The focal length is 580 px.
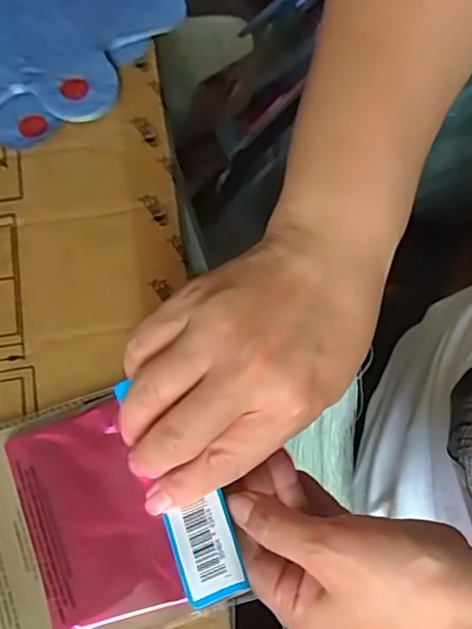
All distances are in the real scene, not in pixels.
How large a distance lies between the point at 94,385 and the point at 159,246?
83 millimetres

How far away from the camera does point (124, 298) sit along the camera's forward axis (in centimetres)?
33.1

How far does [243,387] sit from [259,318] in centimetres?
2.8

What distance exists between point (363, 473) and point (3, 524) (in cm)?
24.1

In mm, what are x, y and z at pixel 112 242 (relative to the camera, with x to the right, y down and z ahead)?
(-61, -28, 348)

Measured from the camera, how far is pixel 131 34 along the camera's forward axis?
1.375 ft

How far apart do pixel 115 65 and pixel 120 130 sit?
4.7 centimetres

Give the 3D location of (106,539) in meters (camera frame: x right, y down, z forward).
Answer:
(-0.058, 0.102, 0.256)

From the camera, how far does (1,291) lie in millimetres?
341

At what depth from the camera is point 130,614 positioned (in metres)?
0.237

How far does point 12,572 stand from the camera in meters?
0.251

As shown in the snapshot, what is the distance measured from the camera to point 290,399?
0.231 meters

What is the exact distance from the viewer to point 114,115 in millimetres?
389

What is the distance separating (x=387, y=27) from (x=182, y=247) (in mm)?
138

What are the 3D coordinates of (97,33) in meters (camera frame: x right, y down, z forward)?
(-0.070, -0.143, 0.417)

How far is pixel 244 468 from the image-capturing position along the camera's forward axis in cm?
24.5

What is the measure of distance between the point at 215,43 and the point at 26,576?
84.9 centimetres

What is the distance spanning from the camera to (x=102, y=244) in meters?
0.348
